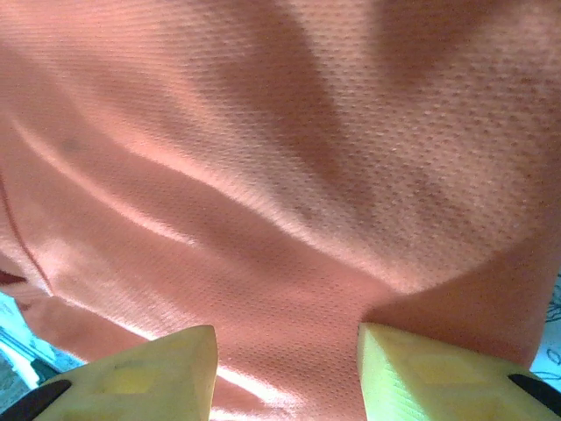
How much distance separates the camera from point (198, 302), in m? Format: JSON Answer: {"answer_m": 0.12}
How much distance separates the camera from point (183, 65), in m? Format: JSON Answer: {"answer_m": 0.08}
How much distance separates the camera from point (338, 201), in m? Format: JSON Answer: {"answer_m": 0.08}
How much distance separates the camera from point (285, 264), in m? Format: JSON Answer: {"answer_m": 0.09}
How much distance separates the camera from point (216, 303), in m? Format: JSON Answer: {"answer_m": 0.11}
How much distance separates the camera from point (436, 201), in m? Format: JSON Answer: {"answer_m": 0.07}
